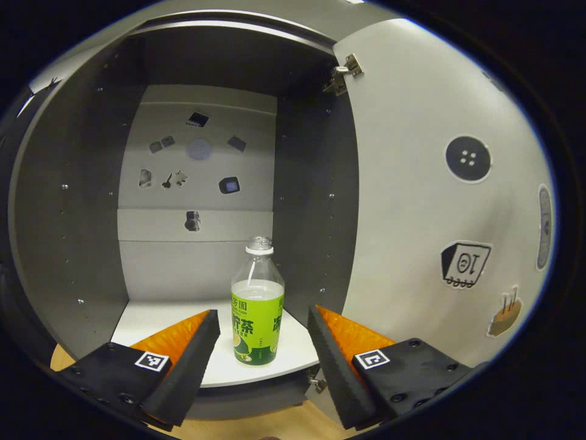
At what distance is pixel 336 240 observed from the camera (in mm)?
271

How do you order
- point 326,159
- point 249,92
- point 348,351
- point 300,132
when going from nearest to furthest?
1. point 348,351
2. point 326,159
3. point 300,132
4. point 249,92

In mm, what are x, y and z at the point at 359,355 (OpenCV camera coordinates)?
(38, 76, 71)

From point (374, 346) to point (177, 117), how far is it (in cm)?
51.6

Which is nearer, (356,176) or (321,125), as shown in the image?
(356,176)

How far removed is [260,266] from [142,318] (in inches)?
11.77

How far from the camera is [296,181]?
0.356 metres

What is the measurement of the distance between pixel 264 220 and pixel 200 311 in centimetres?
26.8

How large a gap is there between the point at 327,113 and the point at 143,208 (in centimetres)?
39.7

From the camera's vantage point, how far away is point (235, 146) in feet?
1.295

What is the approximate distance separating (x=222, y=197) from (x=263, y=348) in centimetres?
32.7

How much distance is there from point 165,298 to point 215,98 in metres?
0.548

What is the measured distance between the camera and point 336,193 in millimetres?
273

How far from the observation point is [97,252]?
0.600 feet

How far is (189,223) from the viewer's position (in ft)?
1.146

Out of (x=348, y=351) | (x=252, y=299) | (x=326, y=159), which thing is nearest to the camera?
(x=348, y=351)

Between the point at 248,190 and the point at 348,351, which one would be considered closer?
the point at 348,351

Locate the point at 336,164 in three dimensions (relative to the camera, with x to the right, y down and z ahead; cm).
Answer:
(6.5, -9.2, 27.1)

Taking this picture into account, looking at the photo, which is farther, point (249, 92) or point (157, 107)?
point (249, 92)

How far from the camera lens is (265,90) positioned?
39.9 cm

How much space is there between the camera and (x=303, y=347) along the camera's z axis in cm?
25.4

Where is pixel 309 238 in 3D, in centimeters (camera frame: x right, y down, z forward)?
(2.7, 3.5, 32.3)

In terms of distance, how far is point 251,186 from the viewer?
0.414 meters
